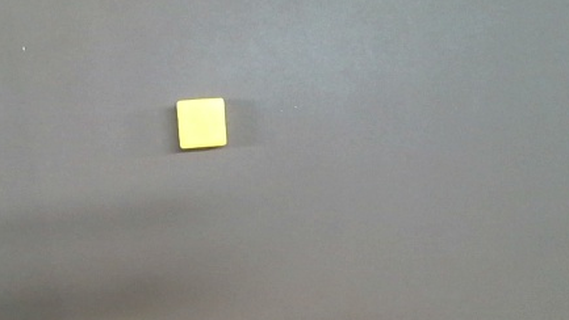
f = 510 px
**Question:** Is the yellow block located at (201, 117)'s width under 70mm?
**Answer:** yes

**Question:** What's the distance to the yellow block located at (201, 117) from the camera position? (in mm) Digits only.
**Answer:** 543

